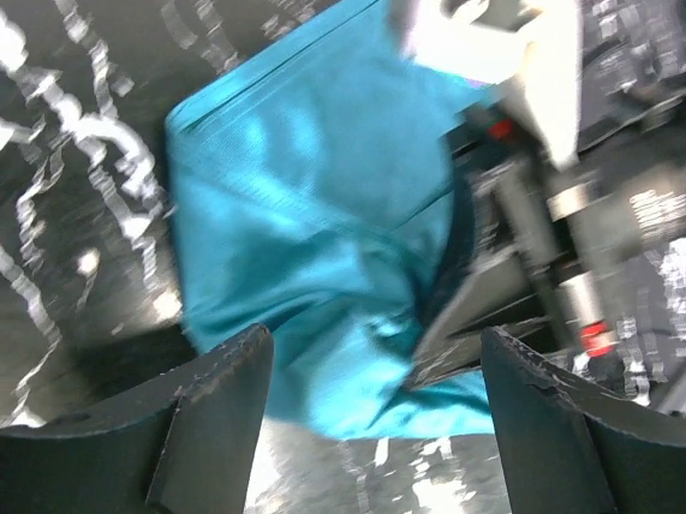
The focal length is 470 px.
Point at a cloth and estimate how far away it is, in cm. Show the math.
Position in the image: (308, 160)
Edge pixels: (326, 11), (331, 436)
Size in the image = sqrt((331 - 326)^2 + (436 - 11)^2) = 425 px
Real size: about 20.2 cm
Depth = focal length * real size / size in the image = 470 * 20.2 / 425 = 22.3 cm
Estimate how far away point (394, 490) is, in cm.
23.9
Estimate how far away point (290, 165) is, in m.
0.215
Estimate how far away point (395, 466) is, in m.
0.240
